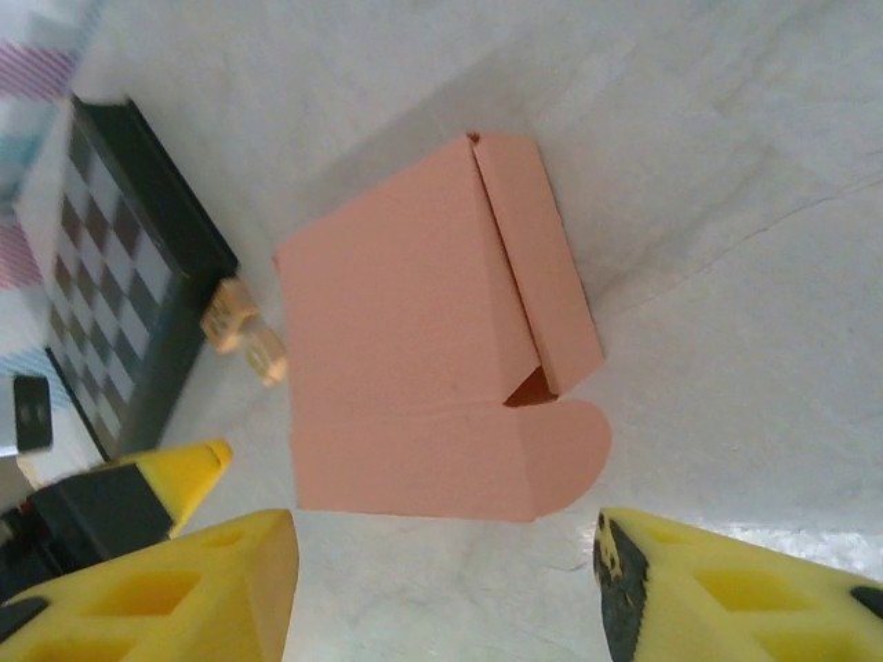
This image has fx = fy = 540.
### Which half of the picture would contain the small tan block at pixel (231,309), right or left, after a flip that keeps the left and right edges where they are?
Left

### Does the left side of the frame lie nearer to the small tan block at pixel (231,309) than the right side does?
Yes

